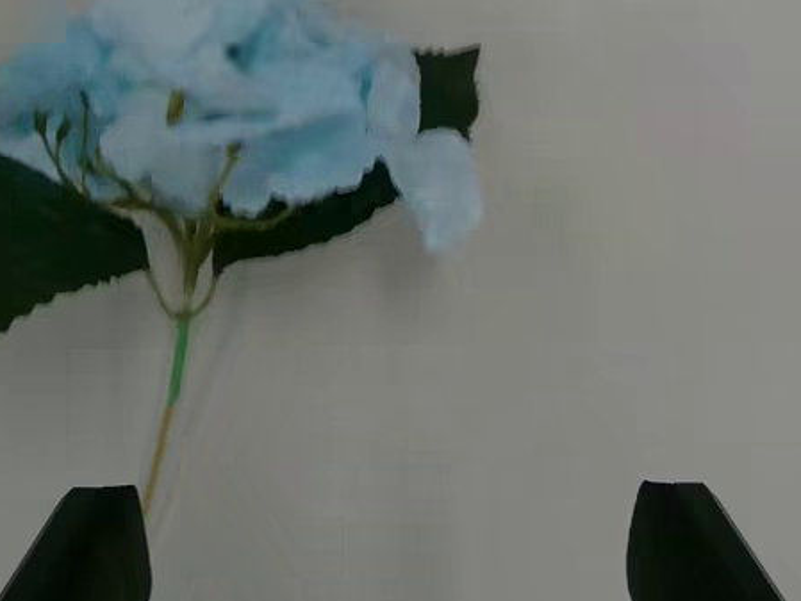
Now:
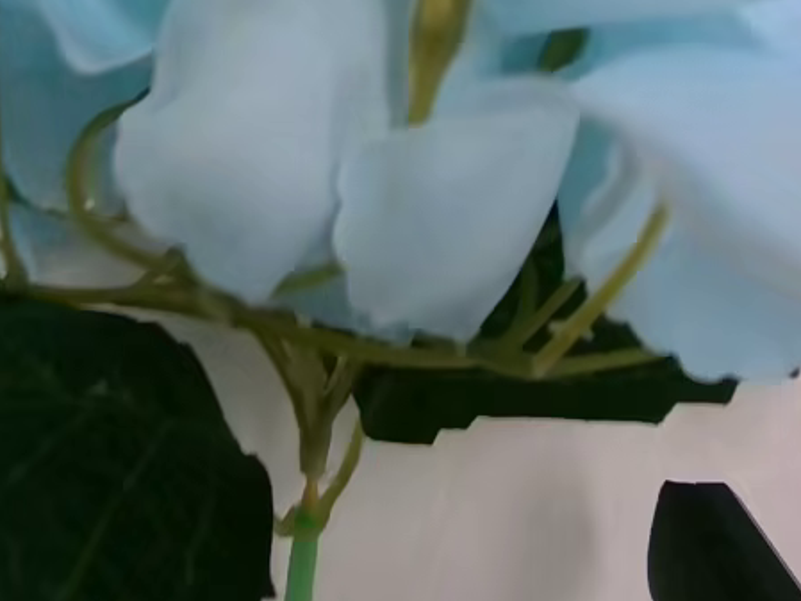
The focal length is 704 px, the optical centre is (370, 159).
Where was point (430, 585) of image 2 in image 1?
[257, 381]
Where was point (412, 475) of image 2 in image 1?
[255, 323]
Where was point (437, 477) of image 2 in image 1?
[266, 325]
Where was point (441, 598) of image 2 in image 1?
[262, 388]
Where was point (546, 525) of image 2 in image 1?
[315, 357]
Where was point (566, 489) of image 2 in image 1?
[325, 340]
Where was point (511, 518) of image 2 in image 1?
[298, 351]
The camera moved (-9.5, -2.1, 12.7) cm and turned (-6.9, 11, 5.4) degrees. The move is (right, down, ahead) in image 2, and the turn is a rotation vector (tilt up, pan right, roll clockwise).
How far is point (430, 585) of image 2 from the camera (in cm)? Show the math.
Same point in image 1: (257, 381)
Lens distortion: small
With the camera's turn undone = (257, 381) rotated by (6.9, -11, -5.4) degrees = (137, 315)
Shift in x = 137 - 430 = -293 px
Pixels from centre = 137 - 370 = -233 px
Depth = (focal length · move right - pixels from centre · move ahead) / shift = (704 · (-9.5) - (-233) · 12.7) / (-293) = (-6688 - (-2959.1)) / (-293) = -3728.9 / (-293) = 12.7 cm
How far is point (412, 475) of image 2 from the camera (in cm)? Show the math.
Same point in image 1: (255, 323)
Lens distortion: small
With the camera's turn undone = (255, 323) rotated by (6.9, -11, -5.4) degrees = (127, 258)
Shift in x = 127 - 412 = -285 px
Pixels from centre = 127 - 370 = -243 px
Depth = (focal length · move right - pixels from centre · move ahead) / shift = (704 · (-9.5) - (-243) · 12.7) / (-285) = (-6688 - (-3086.1)) / (-285) = -3601.9 / (-285) = 12.6 cm
